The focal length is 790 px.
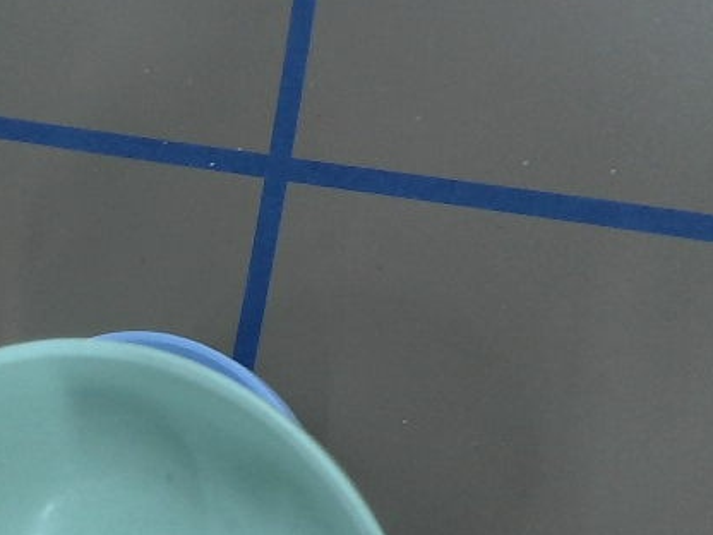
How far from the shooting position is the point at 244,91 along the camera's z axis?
1.091 ft

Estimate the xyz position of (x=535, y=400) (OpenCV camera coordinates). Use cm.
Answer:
(6.8, 5.0, 30.2)

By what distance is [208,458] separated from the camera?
19.5cm

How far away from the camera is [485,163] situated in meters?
0.311

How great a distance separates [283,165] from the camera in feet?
1.073

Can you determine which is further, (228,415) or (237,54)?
(237,54)

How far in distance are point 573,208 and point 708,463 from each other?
10.5cm

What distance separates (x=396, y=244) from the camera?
316mm

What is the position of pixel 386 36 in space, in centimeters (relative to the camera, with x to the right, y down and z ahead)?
(1.2, -9.5, 32.2)

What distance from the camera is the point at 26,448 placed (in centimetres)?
19.0

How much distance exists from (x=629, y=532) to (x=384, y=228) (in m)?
0.145

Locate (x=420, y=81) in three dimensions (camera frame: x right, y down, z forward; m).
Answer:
(0.026, -0.075, 0.318)

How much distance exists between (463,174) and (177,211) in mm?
121

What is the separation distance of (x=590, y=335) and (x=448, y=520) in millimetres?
89

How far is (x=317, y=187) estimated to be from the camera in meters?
0.324

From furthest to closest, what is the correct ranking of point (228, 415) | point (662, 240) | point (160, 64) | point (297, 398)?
point (160, 64) > point (297, 398) > point (662, 240) > point (228, 415)

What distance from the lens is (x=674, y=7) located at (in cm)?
30.1

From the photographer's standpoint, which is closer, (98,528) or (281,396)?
(98,528)

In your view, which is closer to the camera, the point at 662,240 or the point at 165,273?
the point at 662,240

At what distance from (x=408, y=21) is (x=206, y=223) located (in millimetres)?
118

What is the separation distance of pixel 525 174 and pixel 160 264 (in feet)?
0.510

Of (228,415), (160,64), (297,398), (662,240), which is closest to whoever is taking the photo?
(228,415)

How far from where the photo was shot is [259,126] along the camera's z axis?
330 millimetres
